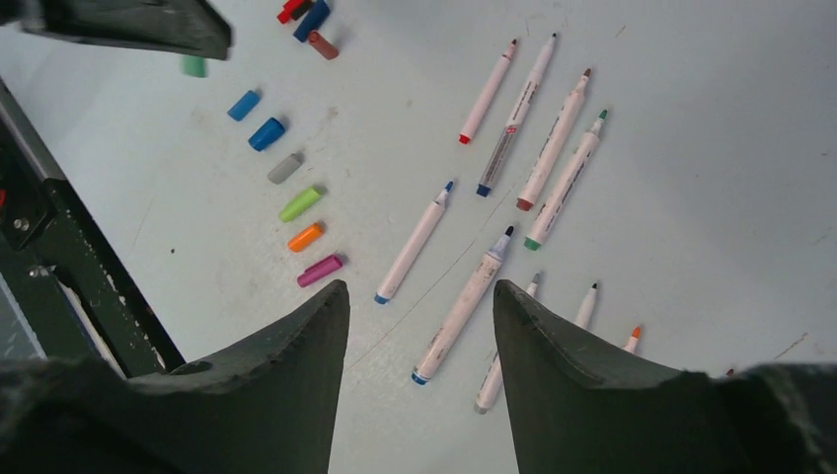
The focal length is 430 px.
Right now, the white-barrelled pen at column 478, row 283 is 6.8 inches from the gripper tips.
